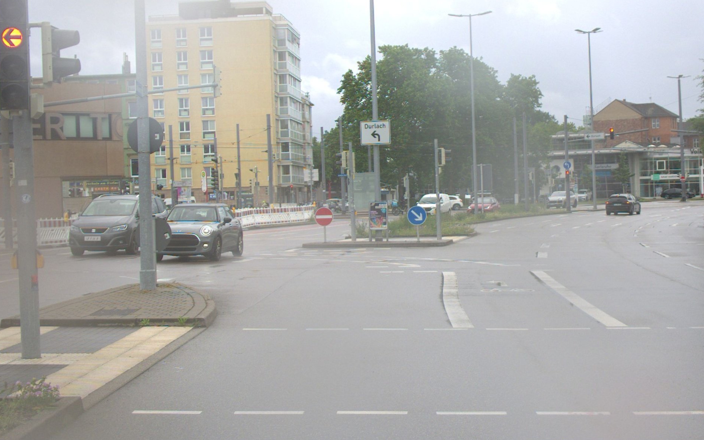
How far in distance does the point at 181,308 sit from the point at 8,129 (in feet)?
109

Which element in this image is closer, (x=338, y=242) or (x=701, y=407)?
(x=701, y=407)

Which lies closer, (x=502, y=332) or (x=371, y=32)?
(x=502, y=332)

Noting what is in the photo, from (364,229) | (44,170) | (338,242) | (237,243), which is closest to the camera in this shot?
(237,243)

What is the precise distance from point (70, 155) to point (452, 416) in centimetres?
5606

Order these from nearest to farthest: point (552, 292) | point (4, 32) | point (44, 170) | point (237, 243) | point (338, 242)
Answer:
1. point (4, 32)
2. point (552, 292)
3. point (237, 243)
4. point (338, 242)
5. point (44, 170)

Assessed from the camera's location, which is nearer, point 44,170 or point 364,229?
point 364,229

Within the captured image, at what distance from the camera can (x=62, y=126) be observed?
6277cm

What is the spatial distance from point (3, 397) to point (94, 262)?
807 inches

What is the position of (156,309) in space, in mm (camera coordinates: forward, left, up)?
(16582, 2547, -1152)

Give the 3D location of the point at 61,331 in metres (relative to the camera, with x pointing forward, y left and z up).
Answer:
(14.76, 3.36, -1.28)

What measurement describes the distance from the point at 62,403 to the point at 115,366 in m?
3.08

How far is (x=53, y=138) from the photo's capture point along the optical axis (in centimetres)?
6249

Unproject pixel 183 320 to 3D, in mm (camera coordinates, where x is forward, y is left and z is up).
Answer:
(15145, 1997, -1184)

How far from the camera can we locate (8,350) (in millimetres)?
12747

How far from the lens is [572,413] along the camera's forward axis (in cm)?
924

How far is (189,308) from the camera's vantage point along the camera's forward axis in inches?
654

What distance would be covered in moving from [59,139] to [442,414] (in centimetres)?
5589

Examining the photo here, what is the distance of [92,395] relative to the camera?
394 inches

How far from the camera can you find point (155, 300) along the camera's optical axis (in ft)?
58.4

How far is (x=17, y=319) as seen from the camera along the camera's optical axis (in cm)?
1521

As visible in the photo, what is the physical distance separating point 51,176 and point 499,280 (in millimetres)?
42735

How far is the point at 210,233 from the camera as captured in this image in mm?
31996
